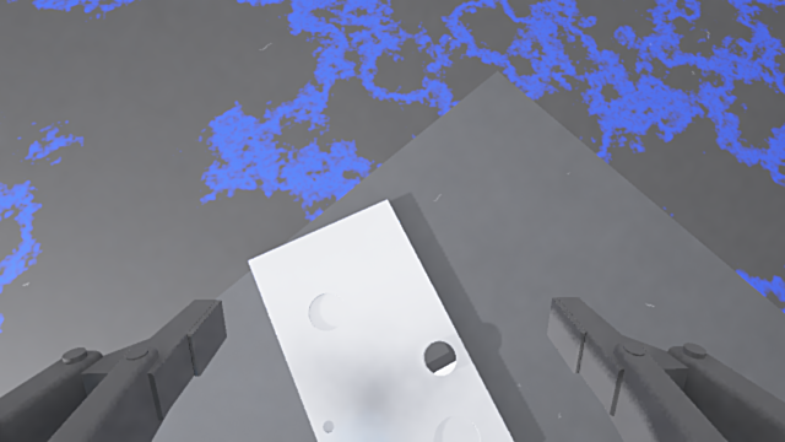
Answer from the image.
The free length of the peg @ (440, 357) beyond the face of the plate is 0.3 inches.
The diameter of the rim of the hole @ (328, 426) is 0.3 inches.
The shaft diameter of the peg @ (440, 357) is 0.8 inches.
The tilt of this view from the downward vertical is 19°.
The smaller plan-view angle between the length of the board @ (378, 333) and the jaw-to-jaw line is 64°.
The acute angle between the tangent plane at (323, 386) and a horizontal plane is 0°.
